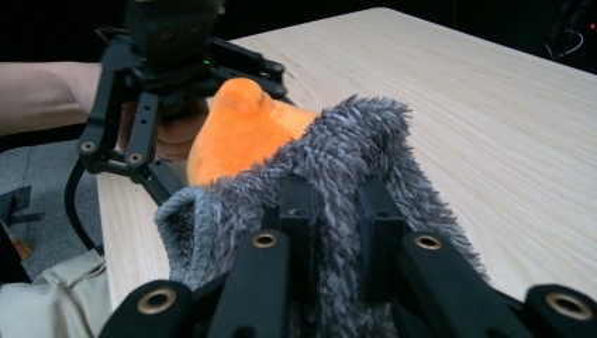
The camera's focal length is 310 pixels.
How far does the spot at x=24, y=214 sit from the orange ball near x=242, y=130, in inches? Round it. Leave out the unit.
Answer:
58
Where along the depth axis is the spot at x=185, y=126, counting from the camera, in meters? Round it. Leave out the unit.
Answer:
0.23
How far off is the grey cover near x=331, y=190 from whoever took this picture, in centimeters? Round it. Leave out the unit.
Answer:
9
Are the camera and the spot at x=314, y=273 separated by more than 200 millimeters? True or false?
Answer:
False
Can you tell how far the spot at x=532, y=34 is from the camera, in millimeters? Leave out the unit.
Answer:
1352
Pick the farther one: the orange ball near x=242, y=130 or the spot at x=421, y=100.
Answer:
spot at x=421, y=100
